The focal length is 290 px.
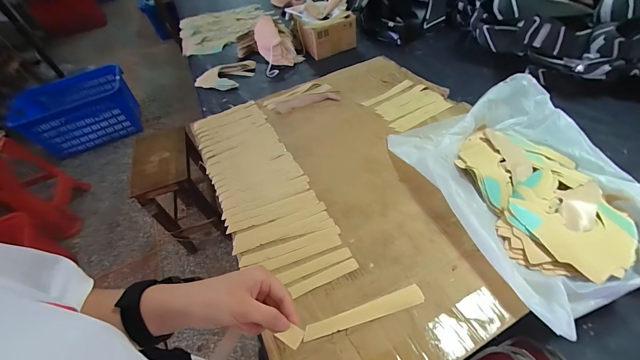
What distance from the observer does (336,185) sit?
570 millimetres

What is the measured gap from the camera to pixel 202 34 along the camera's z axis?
1.156 metres

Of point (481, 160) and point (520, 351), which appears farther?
point (481, 160)

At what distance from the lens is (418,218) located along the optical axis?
1.660ft

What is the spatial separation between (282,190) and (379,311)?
11.44 inches

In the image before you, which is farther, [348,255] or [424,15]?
[424,15]

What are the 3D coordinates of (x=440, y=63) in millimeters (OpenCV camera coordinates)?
(424, -409, 1007)

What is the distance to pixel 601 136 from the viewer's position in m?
0.604

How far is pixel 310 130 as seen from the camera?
2.288 feet

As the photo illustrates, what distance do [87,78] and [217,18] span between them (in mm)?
1561

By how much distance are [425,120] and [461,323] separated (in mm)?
451

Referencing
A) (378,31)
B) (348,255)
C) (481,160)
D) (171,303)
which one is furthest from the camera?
(378,31)

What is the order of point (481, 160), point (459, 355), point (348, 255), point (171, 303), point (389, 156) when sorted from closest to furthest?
point (171, 303) < point (459, 355) < point (348, 255) < point (481, 160) < point (389, 156)

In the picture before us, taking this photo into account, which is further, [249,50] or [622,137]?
[249,50]

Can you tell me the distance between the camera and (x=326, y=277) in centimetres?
45.2

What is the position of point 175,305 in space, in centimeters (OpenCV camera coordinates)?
(-14.5, 12.6, 28.8)

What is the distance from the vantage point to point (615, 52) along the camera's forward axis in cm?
60.2

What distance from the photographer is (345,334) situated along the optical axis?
0.397 m

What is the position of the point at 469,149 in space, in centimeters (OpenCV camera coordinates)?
(30.7, -6.2, 58.9)

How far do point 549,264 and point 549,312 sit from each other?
3.19 inches

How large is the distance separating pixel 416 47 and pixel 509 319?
34.54 inches

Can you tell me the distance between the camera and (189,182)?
1072 millimetres

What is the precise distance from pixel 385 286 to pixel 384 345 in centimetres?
8.1
